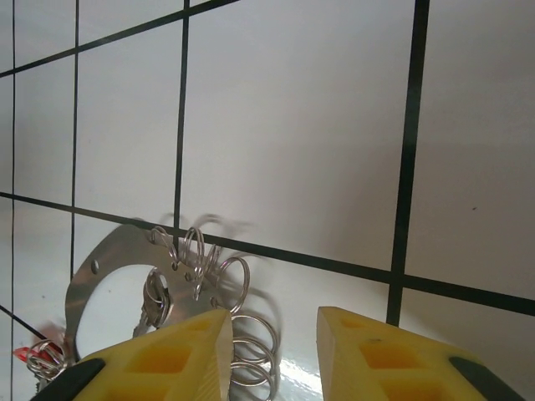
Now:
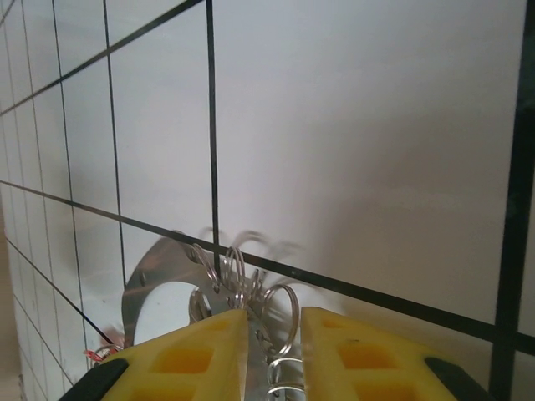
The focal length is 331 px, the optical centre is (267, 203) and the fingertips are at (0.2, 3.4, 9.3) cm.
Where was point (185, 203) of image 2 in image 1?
[147, 192]
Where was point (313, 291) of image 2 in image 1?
[261, 260]
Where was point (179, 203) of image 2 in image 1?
[141, 192]
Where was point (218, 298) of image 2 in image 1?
[175, 275]
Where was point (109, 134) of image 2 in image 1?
[70, 127]
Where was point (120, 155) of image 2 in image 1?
[80, 149]
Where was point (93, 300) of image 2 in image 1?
[29, 297]
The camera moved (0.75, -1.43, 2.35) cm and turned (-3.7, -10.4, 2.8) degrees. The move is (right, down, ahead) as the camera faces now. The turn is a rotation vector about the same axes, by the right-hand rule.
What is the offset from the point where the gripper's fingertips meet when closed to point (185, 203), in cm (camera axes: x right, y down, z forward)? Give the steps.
In image 1: (147, 192)
Lens distortion: small
Corrected for the turn = (147, 192) rotated by (3.7, 10.4, -2.8) degrees = (210, 176)
Parallax in y = 176 - 203 = -27 px
Pixels from centre = 176 - 203 = -27 px
Depth = (focal length · move down - pixels from centre · move ahead) / parallax = (331 · (-1.43) - (-27) · 2.35) / (-27) = (-473.33 - (-63.45)) / (-27) = -409.88 / (-27) = 15.2 cm
Right of the camera = (x - centre x) · depth / focal length = (185 - 267) · 15.2 / 331 = -3.8 cm
Down from the camera = (y - centre y) · depth / focal length = (203 - 203) · 15.2 / 331 = 0.0 cm
Offset = (right, down, depth) - fingertips = (-3.8, 0.0, 15.2) - (0.2, 3.4, 9.3) = (-4.0, -3.4, 5.9) cm
Would closing now pinch that exact spot? no
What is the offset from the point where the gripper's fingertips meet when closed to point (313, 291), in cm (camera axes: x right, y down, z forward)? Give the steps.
In image 1: (261, 260)
Lens distortion: small
Corrected for the turn = (261, 260) rotated by (3.7, 10.4, -2.8) degrees = (324, 238)
Parallax in y = 238 - 291 = -53 px
Pixels from centre = 238 - 203 = 35 px
Depth = (focal length · move down - pixels from centre · move ahead) / parallax = (331 · (-1.43) - 35 · 2.35) / (-53) = (-473.33 - 82.25) / (-53) = -555.58 / (-53) = 10.5 cm
Right of the camera = (x - centre x) · depth / focal length = (313 - 267) · 10.5 / 331 = 1.5 cm
Down from the camera = (y - centre y) · depth / focal length = (291 - 203) · 10.5 / 331 = 2.8 cm
Offset = (right, down, depth) - fingertips = (1.5, 2.8, 10.5) - (0.2, 3.4, 9.3) = (1.3, -0.6, 1.2) cm
Would closing now pinch that exact spot? maybe
